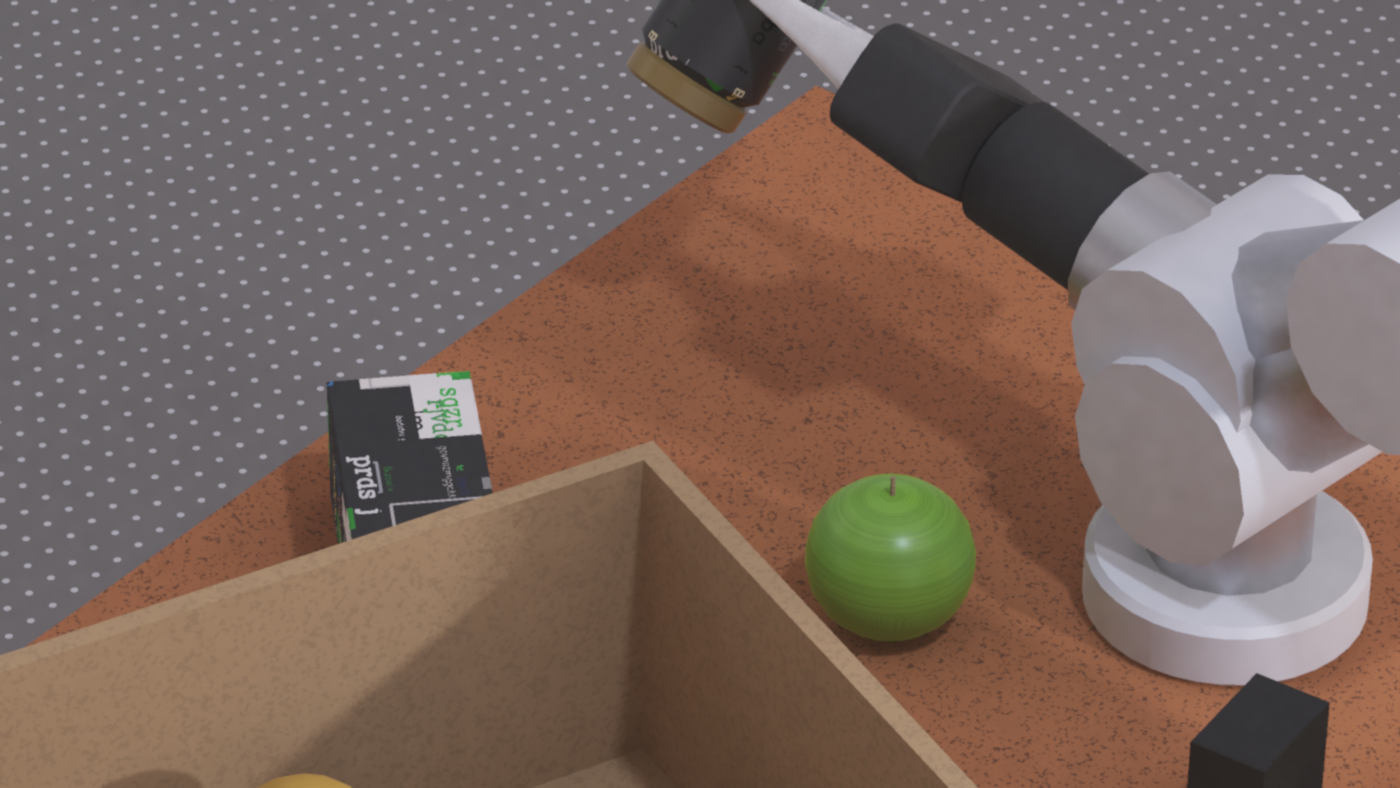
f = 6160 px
Where along the depth axis is pixel (1330, 609), counting from the camera?
[A] 538 cm
[B] 998 cm
[C] 1851 cm
[D] 290 cm

[D] 290 cm

What depth does the camera see the jar at (712, 57) at?
[A] 194 cm
[B] 299 cm

[B] 299 cm

how far is pixel (678, 274) from the jar at (712, 57) in real life
[A] 11 cm
[B] 40 cm
[C] 21 cm

[C] 21 cm

Looking from the camera, how much further away is pixel (371, 48) than pixel (472, 563)?
[A] 189 cm
[B] 43 cm
[C] 90 cm

[A] 189 cm

distance camera pixel (1069, 762)
[A] 169 cm
[B] 286 cm
[C] 484 cm

[B] 286 cm

how far between pixel (371, 48) and pixel (472, 563)
[A] 391 cm
[B] 795 cm
[C] 192 cm

[C] 192 cm

Distance between pixel (1069, 762) and pixel (1182, 465) please
[A] 27 cm
[B] 15 cm

[B] 15 cm

Which has the larger depth value, pixel (678, 274) or pixel (202, 496)?
[A] pixel (202, 496)
[B] pixel (678, 274)

[A] pixel (202, 496)

